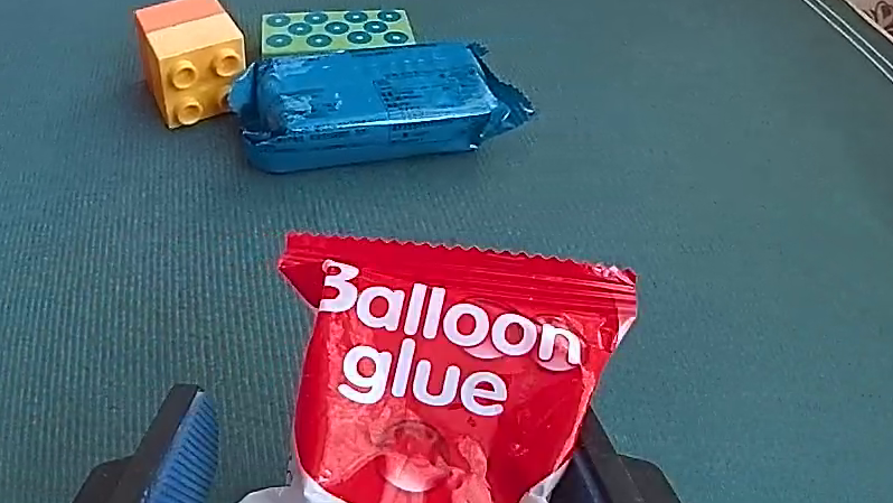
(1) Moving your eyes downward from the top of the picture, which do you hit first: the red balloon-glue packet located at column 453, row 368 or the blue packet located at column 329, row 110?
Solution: The blue packet.
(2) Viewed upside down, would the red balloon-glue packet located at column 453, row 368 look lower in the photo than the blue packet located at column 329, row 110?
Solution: No.
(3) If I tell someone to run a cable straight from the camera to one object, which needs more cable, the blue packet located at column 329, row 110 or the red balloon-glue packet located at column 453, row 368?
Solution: The blue packet.
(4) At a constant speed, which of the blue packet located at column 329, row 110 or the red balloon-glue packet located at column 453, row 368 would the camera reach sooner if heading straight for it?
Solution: The red balloon-glue packet.
